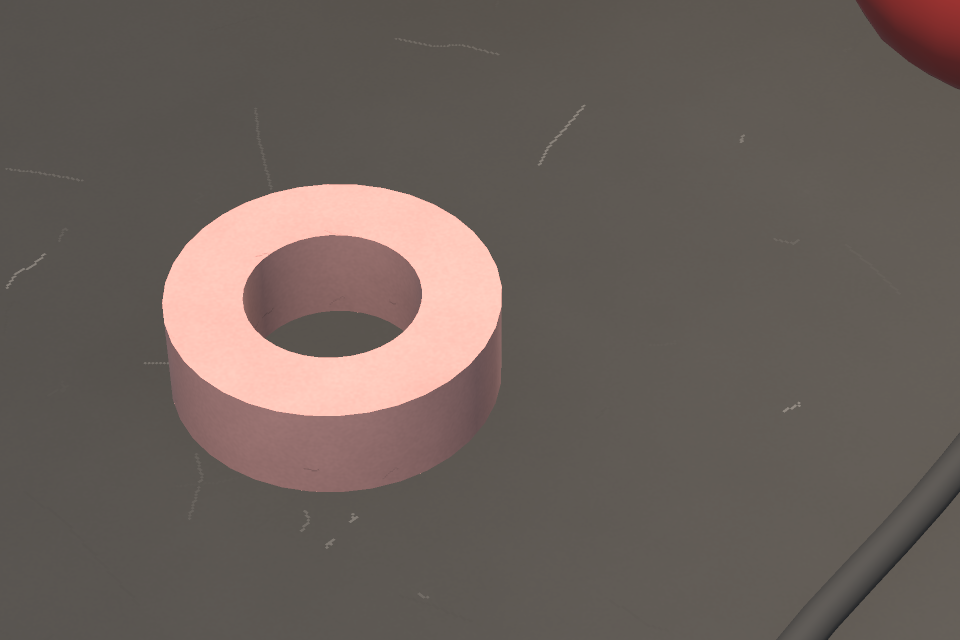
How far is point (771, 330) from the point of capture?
0.51 m

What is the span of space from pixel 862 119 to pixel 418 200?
102 mm

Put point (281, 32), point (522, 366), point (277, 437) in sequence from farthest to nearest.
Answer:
point (281, 32) → point (522, 366) → point (277, 437)

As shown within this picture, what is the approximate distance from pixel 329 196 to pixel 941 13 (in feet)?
0.40

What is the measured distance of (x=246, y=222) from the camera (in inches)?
19.75

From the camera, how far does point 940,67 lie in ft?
1.76

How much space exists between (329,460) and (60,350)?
63 mm

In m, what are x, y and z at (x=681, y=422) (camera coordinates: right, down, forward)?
(0.036, 0.018, 0.491)

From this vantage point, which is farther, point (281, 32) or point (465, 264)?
point (281, 32)

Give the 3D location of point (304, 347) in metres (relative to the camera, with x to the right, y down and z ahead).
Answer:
(-0.032, 0.005, 0.505)

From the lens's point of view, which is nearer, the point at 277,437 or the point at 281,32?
the point at 277,437

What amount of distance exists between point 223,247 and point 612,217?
0.08 metres

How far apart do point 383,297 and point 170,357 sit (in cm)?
4.4

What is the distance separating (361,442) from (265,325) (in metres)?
0.04

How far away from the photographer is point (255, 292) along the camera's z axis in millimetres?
497

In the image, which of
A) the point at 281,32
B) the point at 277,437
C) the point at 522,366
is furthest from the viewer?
the point at 281,32

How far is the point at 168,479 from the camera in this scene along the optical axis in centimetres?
48.1

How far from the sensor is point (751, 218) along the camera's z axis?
531 millimetres

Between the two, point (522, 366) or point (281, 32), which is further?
point (281, 32)

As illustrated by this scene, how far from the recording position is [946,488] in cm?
47.1

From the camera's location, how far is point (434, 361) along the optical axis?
0.47 metres

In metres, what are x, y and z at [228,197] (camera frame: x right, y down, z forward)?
(-0.049, -0.024, 0.536)

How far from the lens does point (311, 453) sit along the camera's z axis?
0.47 meters
